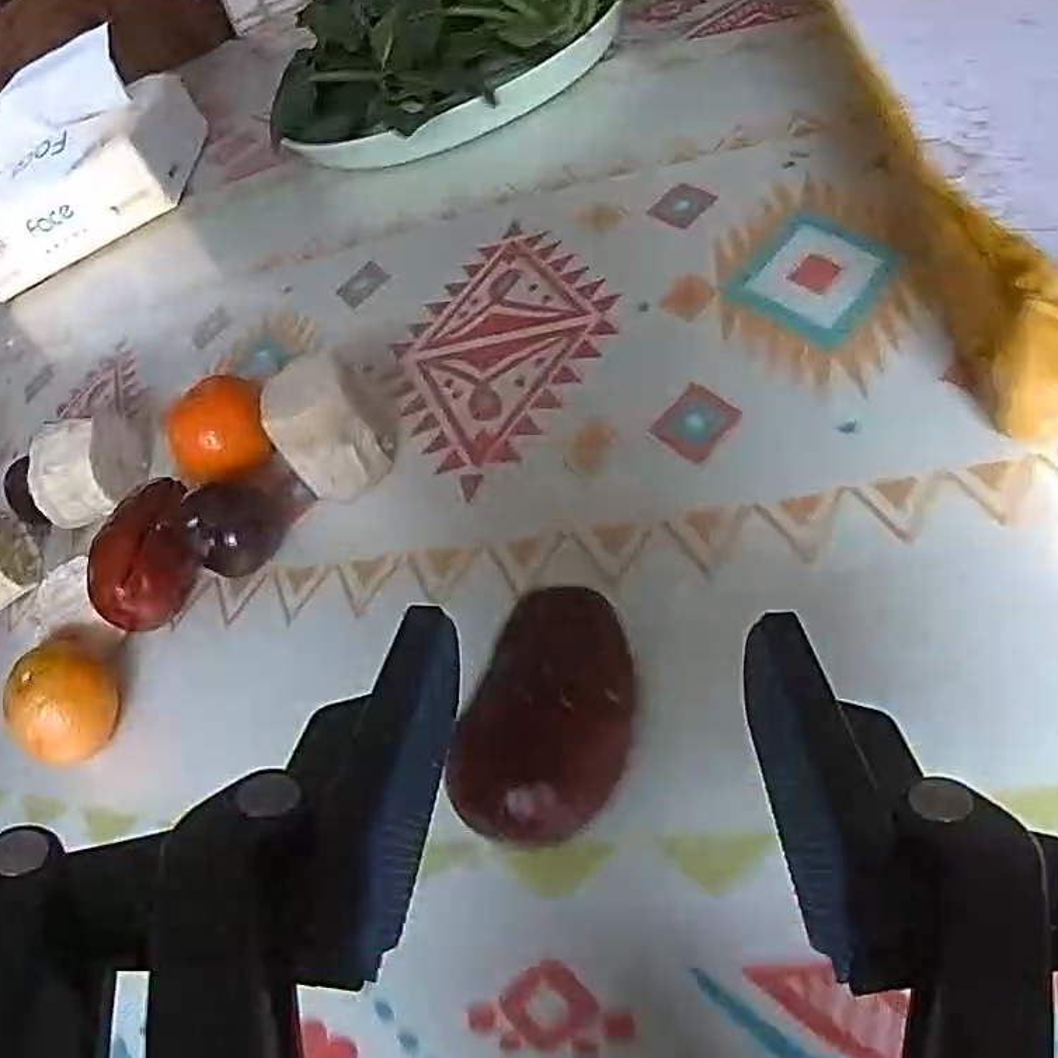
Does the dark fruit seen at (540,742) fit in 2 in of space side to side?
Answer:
Yes
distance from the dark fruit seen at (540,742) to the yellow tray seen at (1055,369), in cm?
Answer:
11.5 cm
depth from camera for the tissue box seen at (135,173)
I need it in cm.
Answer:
37.8 cm
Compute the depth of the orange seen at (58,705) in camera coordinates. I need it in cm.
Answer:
17.6 cm
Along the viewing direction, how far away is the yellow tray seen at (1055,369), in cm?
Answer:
14.5 cm
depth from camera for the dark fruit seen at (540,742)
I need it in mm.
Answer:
136 mm
